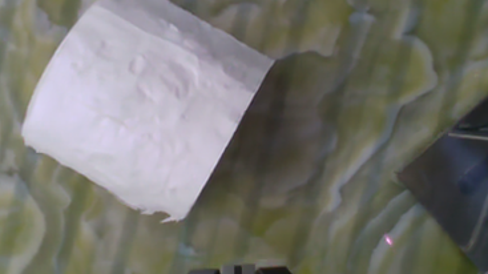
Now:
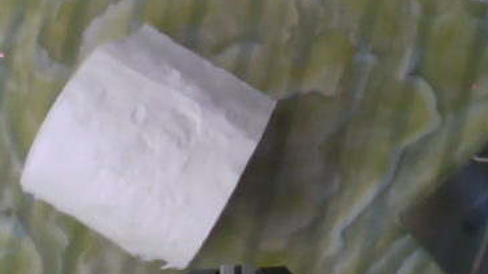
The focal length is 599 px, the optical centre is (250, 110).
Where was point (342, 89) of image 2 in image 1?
[339, 49]
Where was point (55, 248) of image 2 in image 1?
[57, 206]
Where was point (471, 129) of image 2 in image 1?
[467, 88]
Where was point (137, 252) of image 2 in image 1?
[138, 205]
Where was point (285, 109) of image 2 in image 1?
[282, 70]
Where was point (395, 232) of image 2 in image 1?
[392, 188]
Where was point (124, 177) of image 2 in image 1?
[123, 126]
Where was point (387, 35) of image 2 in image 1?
out of view
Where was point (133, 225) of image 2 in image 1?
[133, 175]
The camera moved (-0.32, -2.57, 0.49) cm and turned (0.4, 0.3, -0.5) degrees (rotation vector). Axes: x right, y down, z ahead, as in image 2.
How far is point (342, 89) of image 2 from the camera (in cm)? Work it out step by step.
Same point in image 1: (339, 49)
Lens distortion: small
Without the rotation = (339, 49) rotated by (-0.4, -0.3, 0.5) degrees = (336, 54)
Parallax in y = 54 - 89 = -35 px
Pixels from centre = 54 - 110 = -56 px
Depth = (focal length * move down - pixels from centre * move ahead) / parallax = (599 * (-2.57) - (-56) * 0.49) / (-35) = (-1539.43 - (-27.44)) / (-35) = -1511.99 / (-35) = 43.2 cm
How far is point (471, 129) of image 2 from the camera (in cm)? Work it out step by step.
Same point in image 1: (467, 88)
Lens distortion: small
Without the rotation = (467, 88) rotated by (-0.4, -0.3, 0.5) degrees = (464, 94)
Parallax in y = 94 - 129 = -35 px
Pixels from centre = 94 - 110 = -16 px
Depth = (focal length * move down - pixels from centre * move ahead) / parallax = (599 * (-2.57) - (-16) * 0.49) / (-35) = (-1539.43 - (-7.84)) / (-35) = -1531.59 / (-35) = 43.8 cm
